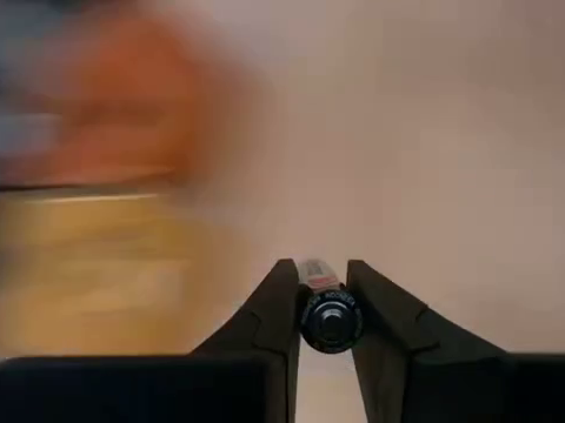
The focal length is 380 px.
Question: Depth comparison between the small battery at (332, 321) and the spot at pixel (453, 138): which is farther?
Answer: The spot at pixel (453, 138), by depth.

